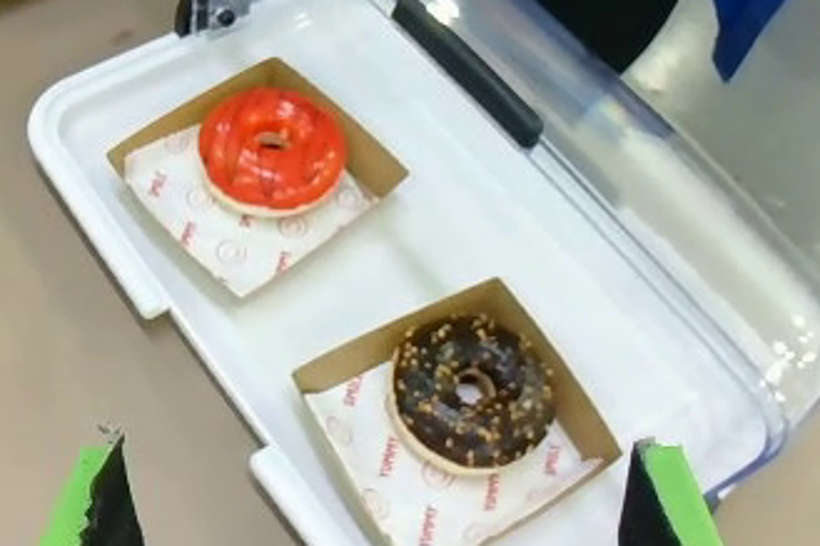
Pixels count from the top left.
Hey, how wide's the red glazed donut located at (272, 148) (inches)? 3.5 inches
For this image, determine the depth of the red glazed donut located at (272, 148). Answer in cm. 55.1 centimeters
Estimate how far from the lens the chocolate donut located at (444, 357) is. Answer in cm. 49.2 centimeters
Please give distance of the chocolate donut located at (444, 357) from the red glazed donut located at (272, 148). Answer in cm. 16.7 centimeters
